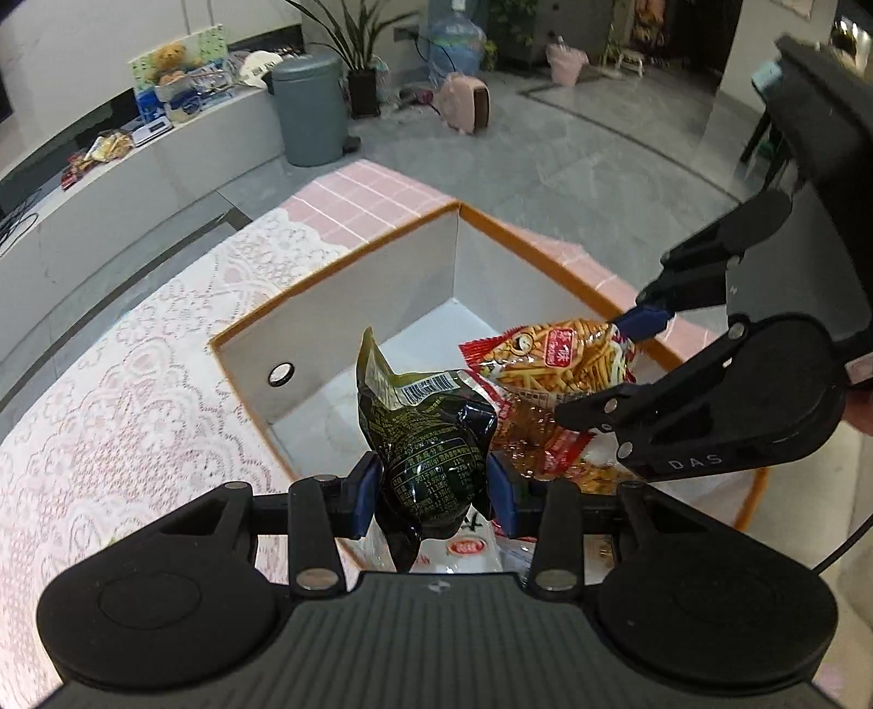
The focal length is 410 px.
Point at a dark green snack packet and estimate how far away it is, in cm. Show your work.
Pixel: (429, 427)
Opposite edges: (374, 451), (494, 429)
Apparent span = √((494 − 374)² + (451 − 429)²) = 122 px
Physical span ≈ 4.7 cm
Distance = focal length × physical span ÷ apparent span = 410 × 4.7 ÷ 122 = 15.8 cm
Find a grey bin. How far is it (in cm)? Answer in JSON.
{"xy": [304, 84], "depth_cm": 104.4}
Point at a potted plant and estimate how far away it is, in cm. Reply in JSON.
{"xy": [353, 42], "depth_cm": 128.0}
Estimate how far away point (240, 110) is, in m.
1.099
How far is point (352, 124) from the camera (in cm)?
151.4
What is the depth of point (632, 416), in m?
0.142
